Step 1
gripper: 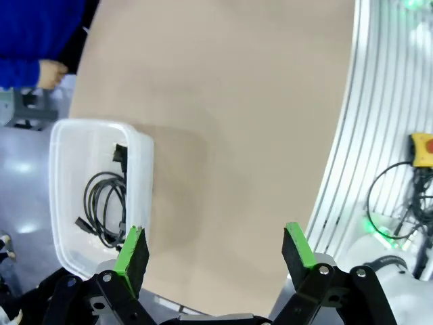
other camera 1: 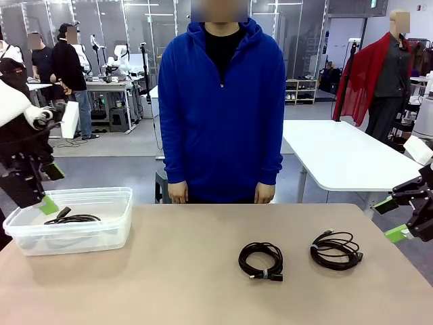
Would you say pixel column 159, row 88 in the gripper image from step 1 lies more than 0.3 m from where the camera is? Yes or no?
Yes

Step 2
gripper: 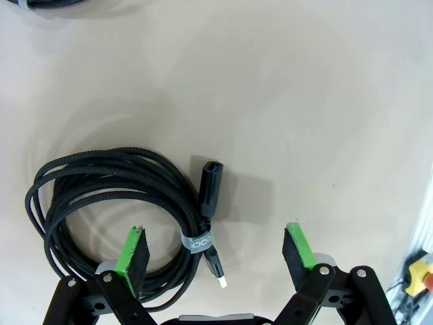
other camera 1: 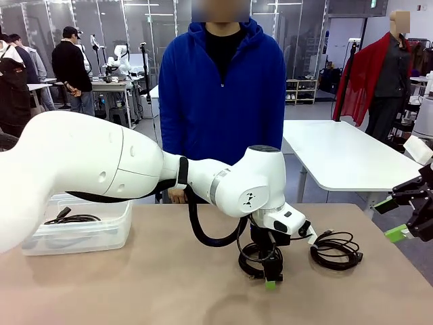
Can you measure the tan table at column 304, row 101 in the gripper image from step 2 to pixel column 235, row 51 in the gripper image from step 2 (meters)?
0.054 m

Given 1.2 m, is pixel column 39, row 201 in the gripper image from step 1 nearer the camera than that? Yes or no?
No

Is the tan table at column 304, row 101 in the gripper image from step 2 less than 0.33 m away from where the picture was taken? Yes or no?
Yes

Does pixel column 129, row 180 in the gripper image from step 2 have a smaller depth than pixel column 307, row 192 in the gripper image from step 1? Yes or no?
Yes

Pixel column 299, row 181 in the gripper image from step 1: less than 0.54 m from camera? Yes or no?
Yes

